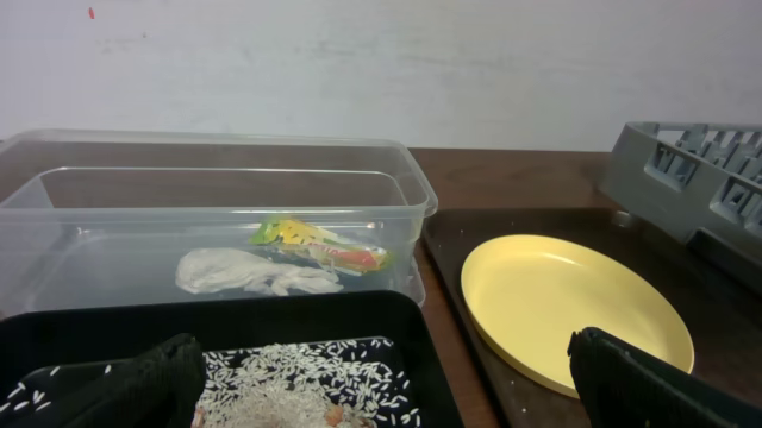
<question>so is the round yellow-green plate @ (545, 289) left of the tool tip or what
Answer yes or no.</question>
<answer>No.</answer>
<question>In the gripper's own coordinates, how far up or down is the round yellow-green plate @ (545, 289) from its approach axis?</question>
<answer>Go 15.0 centimeters down.</answer>
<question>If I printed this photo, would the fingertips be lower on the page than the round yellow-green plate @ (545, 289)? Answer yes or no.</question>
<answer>Yes.</answer>
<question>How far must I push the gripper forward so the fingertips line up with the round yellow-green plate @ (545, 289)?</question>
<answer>22.3 centimeters or so.</answer>
